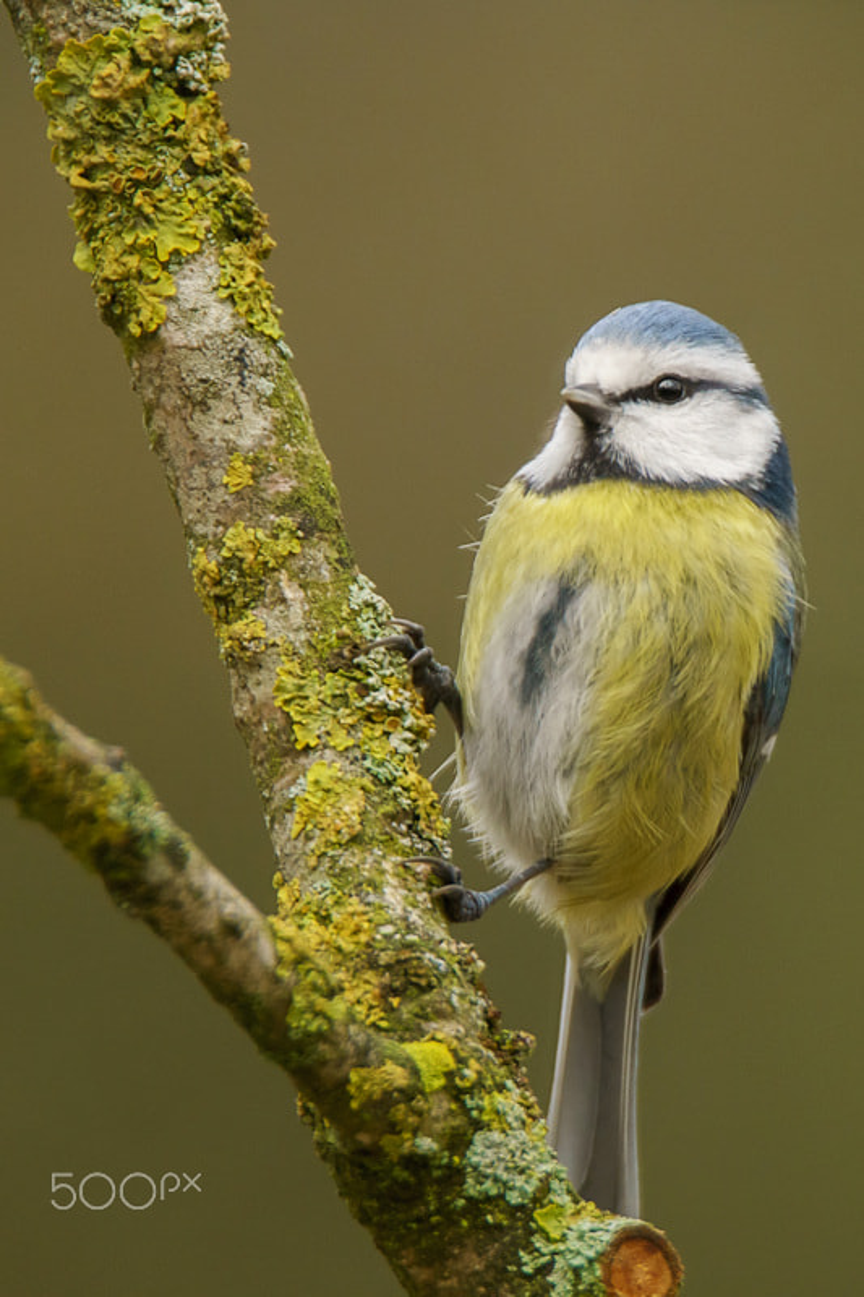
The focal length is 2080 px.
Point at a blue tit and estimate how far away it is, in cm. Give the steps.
Location: (624, 678)
Opposite edges: (579, 1190), (670, 302)
Apparent span = √((670 − 579)² + (1190 − 302)²) = 893 px
Real span ≈ 10.8 cm
Distance from the camera = focal length × real span / apparent span = 2080 × 10.8 / 893 = 25.2 cm
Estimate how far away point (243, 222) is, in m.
0.220
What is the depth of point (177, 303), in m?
0.216
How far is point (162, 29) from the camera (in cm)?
21.8
